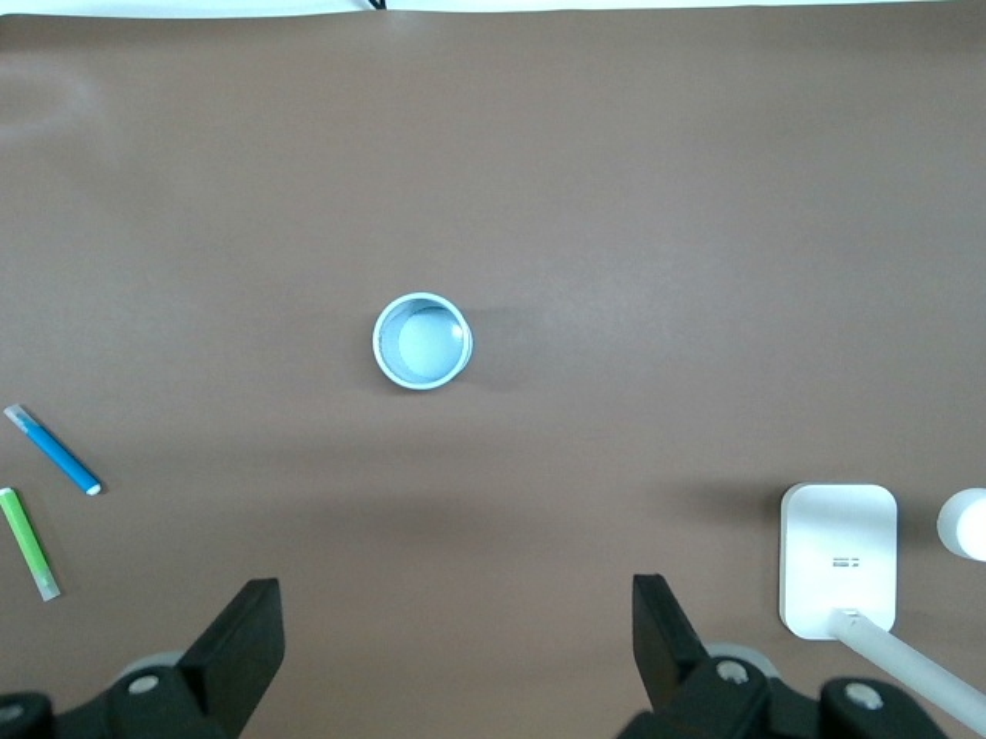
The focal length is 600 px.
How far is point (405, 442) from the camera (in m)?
0.650
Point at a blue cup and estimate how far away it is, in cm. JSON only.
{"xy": [422, 341], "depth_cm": 63.9}
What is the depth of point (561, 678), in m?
0.655
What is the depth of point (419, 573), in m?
0.654
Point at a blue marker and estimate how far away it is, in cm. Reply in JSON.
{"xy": [56, 448], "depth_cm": 64.4}
